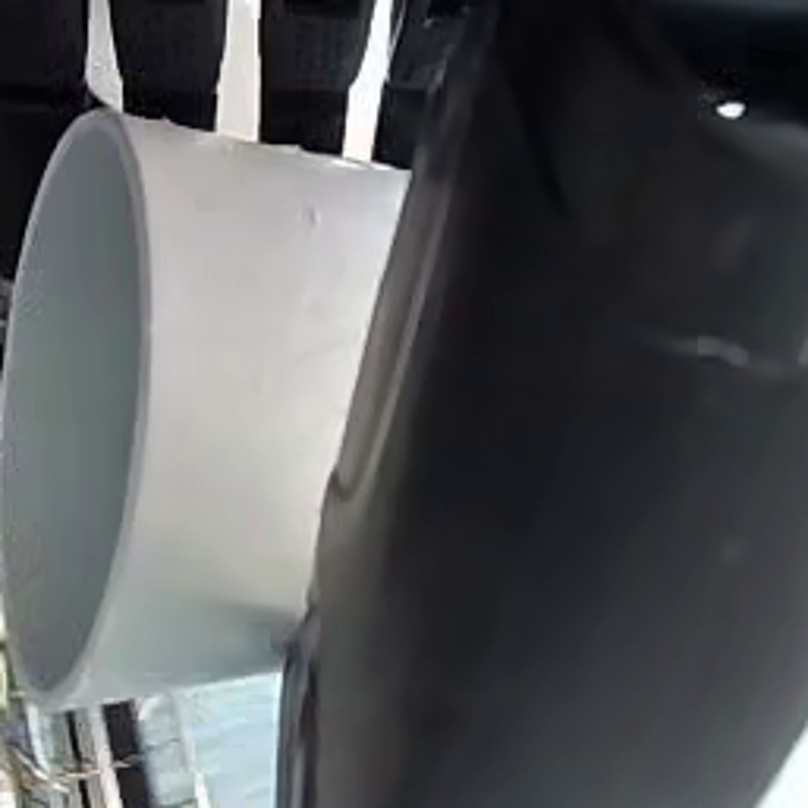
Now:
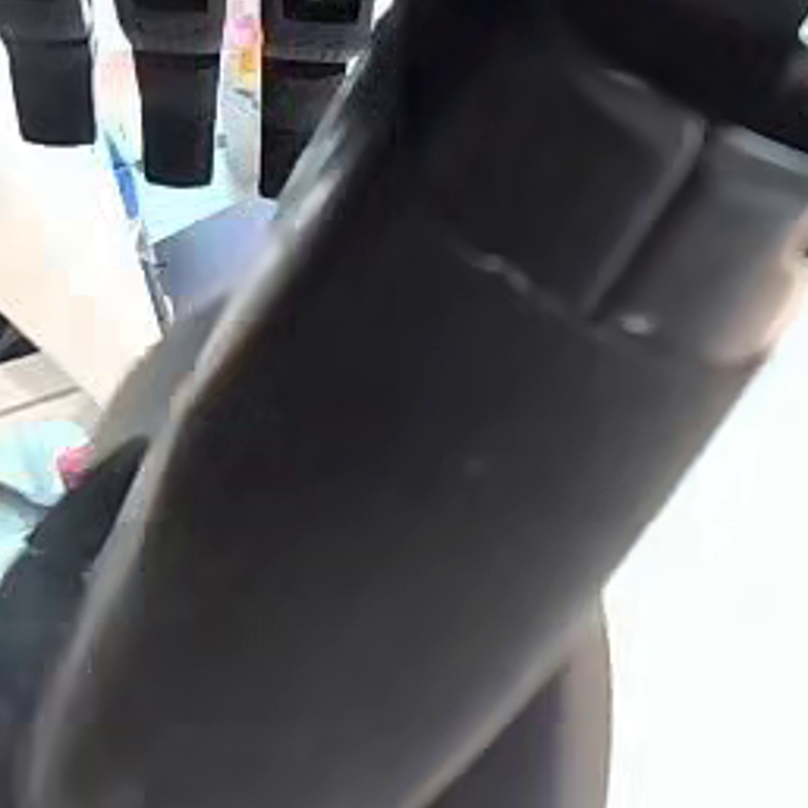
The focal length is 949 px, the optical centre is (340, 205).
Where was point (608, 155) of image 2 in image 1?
on the gripper
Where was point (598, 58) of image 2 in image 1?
on the gripper
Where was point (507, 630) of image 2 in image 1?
on the gripper
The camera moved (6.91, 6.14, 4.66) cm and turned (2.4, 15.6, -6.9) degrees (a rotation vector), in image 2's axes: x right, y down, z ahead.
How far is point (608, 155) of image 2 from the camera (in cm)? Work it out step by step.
Same point in image 1: it moves with the camera, so can't triangulate
Depth ≈ 4.9 cm
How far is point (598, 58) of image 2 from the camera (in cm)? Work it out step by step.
Same point in image 1: it moves with the camera, so can't triangulate
Depth ≈ 4.8 cm
